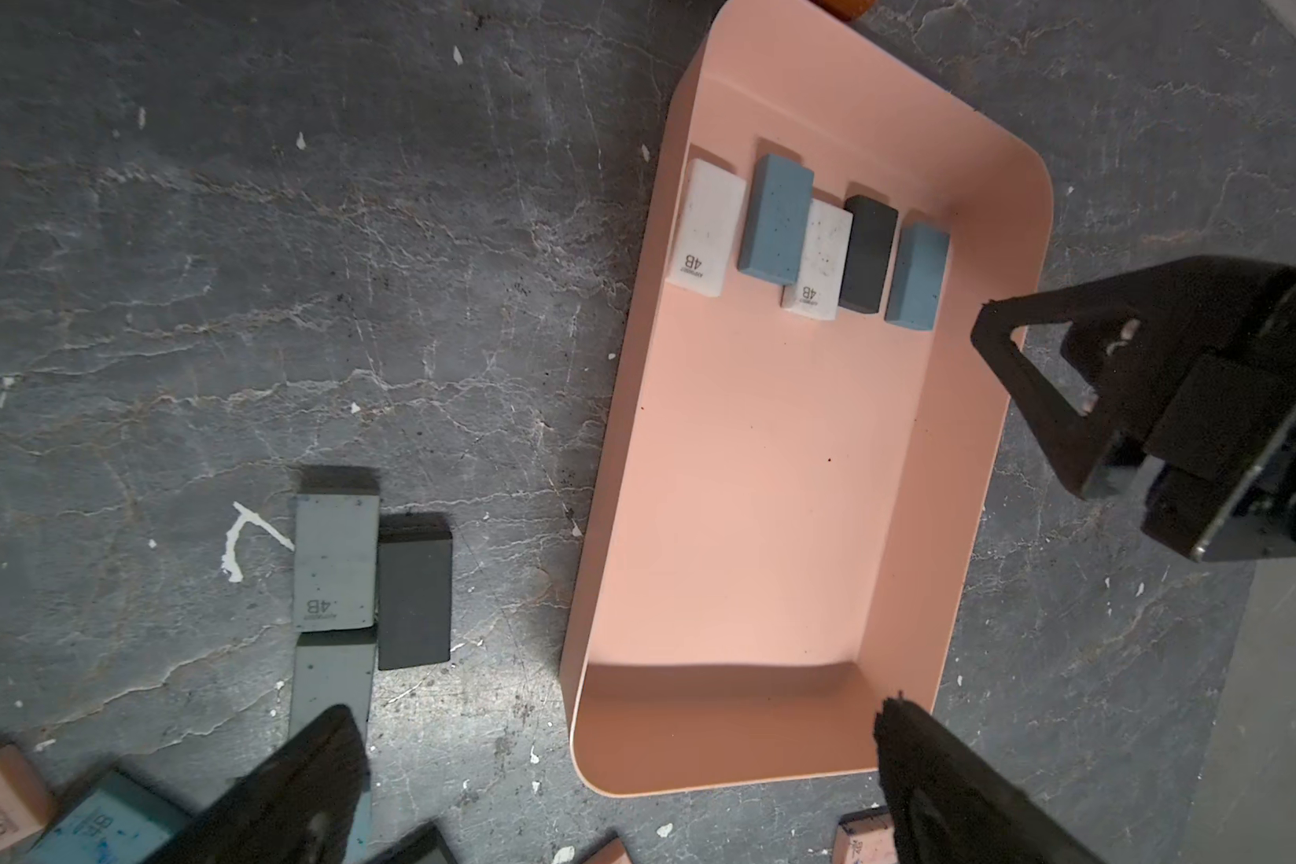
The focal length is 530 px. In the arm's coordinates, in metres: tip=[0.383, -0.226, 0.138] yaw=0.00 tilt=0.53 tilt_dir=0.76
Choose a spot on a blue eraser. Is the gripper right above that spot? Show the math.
Blue eraser: pixel (918, 273)
Where the gripper would land: (500, 549)
Gap right in the picture ≈ 0.195 m
Gap up in the picture ≈ 0.107 m
Picture right, in the arm's axes = (cos(yaw), sin(yaw)) = (cos(0.00), sin(0.00)) = (1.000, 0.000)
Picture up, in the arm's axes = (-sin(yaw), cos(yaw)) = (0.000, 1.000)
Move = gap right × picture right + gap up × picture up = 0.195 × (1.000, 0.000) + 0.107 × (0.000, 1.000) = (0.195, 0.107) m
New position = tip + move = (0.383, -0.226) + (0.195, 0.107) = (0.578, -0.119) m
Distance to move = √(0.195² + 0.107²) = 0.222 m
Lined up (within 0.02 m)? 0.222 ≥ 0.02, so no
